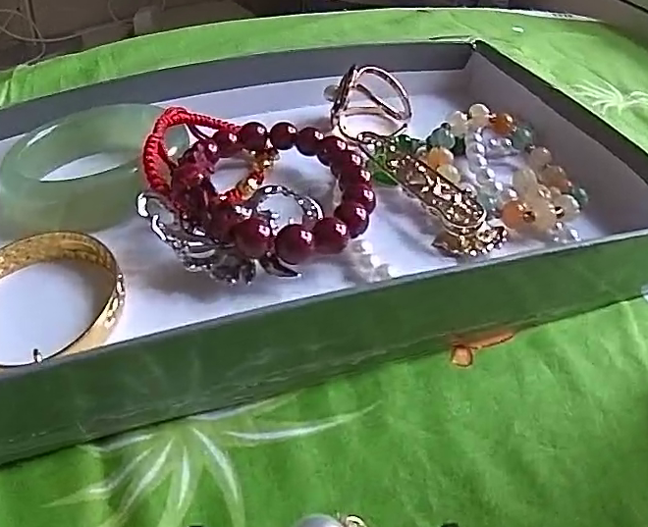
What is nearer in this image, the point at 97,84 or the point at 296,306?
the point at 296,306

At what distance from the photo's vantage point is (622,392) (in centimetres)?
15.9

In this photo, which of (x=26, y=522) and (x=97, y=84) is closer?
(x=26, y=522)

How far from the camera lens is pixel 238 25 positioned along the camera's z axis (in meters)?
0.405

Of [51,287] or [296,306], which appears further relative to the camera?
[51,287]

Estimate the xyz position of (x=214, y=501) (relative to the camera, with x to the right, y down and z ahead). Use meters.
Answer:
(-0.025, 0.054, 0.130)

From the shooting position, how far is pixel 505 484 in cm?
13.5

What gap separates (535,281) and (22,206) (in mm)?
172

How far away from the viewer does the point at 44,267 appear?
0.189m

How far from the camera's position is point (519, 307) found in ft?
0.553

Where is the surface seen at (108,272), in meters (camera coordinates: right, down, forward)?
(-0.068, 0.001, 0.185)

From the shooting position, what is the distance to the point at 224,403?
147 millimetres

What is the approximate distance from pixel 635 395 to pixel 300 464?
0.100m

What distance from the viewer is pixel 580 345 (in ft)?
0.568

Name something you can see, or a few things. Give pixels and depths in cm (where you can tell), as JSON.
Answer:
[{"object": "pale green bangle", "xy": [73, 172]}, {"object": "shallow grey tray", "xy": [249, 388], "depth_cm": 14.7}, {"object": "gold bangle", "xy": [33, 304]}]

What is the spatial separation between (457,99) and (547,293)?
0.545 feet

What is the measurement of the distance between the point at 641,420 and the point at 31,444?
16.3 centimetres

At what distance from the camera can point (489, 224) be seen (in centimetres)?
20.8
